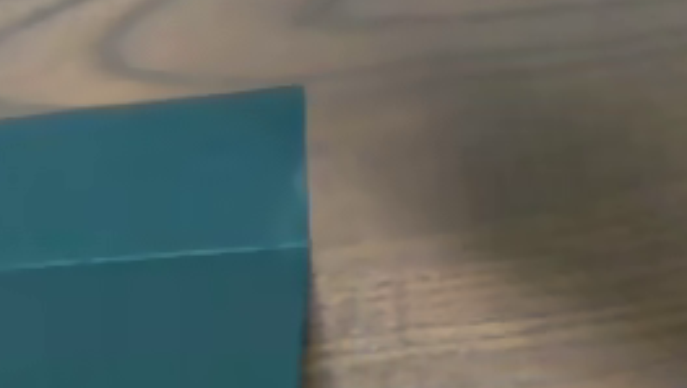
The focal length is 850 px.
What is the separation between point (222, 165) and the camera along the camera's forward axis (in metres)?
0.375

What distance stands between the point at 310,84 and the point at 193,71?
2.28 inches

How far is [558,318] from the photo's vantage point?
0.334 m

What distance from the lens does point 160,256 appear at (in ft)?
1.191

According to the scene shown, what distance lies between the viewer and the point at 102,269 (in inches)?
14.28

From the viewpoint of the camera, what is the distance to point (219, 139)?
0.381 meters

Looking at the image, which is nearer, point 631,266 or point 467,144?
point 631,266

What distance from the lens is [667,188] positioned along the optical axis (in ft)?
1.139

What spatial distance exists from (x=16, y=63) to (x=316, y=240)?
7.24 inches

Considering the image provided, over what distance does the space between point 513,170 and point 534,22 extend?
0.074 meters

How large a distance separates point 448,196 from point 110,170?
0.501 feet

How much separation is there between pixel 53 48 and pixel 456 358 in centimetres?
24.7

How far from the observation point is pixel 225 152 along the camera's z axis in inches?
14.86

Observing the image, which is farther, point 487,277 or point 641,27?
point 641,27

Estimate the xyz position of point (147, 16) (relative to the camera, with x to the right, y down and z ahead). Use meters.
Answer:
(-0.098, -0.089, 0.413)

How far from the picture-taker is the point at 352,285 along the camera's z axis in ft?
1.145

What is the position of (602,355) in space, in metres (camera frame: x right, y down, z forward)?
(0.097, 0.060, 0.327)

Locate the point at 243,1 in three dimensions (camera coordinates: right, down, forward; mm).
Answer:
(-50, -95, 409)

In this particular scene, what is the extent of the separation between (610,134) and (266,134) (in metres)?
0.147

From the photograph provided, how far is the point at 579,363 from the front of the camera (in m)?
0.327

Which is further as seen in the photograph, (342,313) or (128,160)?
(128,160)
